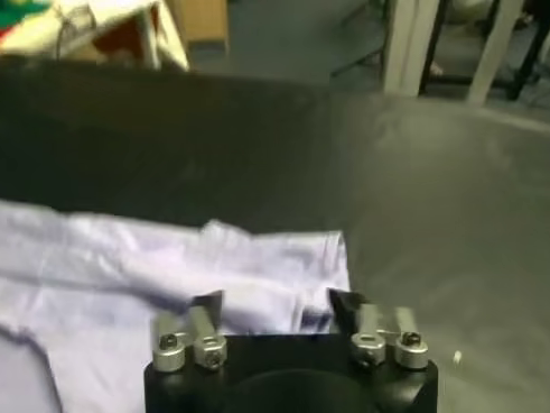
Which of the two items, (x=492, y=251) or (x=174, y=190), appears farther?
(x=174, y=190)

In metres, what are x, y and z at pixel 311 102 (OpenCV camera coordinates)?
(0.056, -0.158, 0.567)

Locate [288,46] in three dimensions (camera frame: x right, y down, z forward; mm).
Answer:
(97, -1186, 2763)

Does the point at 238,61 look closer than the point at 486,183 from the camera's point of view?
No

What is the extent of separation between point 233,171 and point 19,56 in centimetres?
61.0

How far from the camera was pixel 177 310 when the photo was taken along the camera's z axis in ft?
0.96

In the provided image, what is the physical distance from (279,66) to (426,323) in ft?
8.03

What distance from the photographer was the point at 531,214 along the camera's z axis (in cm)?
39.3

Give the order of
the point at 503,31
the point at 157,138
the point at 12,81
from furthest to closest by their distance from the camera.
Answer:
the point at 503,31 → the point at 12,81 → the point at 157,138

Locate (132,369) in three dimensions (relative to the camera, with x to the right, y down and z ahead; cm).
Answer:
(-10.6, 12.1, 26.8)

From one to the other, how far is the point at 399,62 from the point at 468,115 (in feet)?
2.51

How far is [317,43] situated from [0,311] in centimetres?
287.1

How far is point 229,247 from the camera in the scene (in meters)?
0.34

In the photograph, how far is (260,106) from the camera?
1.848 ft

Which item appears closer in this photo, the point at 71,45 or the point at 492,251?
the point at 492,251

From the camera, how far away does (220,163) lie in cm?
46.6

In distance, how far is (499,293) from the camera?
0.33 meters

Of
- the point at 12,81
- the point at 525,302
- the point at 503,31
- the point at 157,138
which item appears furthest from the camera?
the point at 503,31

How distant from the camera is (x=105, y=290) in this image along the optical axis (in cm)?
32.0

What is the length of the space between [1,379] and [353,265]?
1.001 ft

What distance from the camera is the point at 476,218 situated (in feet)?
1.28

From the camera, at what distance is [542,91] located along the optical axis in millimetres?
2177

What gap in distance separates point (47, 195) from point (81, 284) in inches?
6.54
